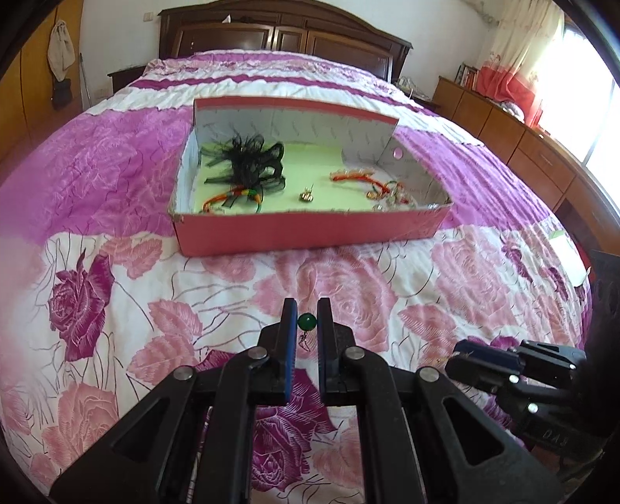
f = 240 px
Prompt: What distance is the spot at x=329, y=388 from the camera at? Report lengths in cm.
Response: 6.8 centimeters

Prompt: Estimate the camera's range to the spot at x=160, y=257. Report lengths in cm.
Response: 16.6 centimeters

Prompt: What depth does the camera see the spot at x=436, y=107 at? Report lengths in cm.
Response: 166.2 centimeters

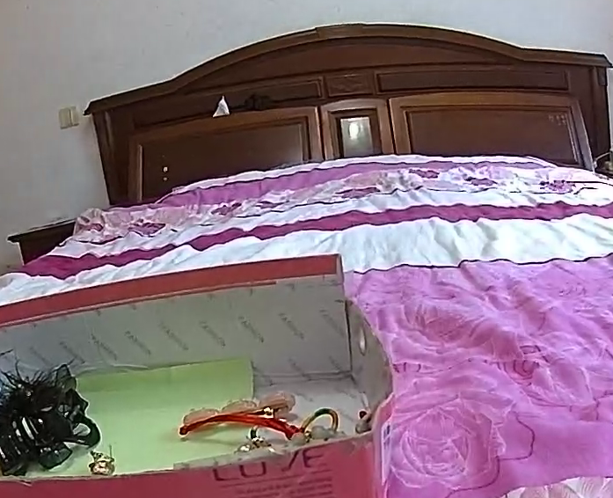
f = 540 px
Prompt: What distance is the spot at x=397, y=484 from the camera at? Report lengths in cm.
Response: 22.8 centimeters

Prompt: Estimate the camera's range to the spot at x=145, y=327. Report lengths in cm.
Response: 34.5 centimeters

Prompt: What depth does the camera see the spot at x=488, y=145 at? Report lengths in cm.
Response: 188.7 centimeters

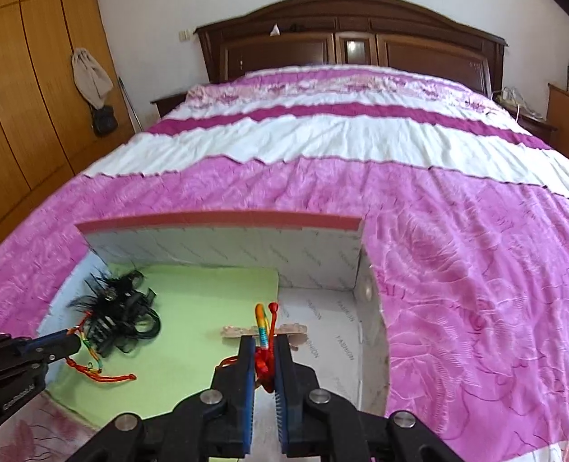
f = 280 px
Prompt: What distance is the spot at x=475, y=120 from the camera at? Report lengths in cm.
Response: 70.9 centimeters

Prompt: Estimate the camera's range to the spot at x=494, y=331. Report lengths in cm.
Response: 16.7 centimeters

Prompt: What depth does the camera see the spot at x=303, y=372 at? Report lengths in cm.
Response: 8.5 centimeters

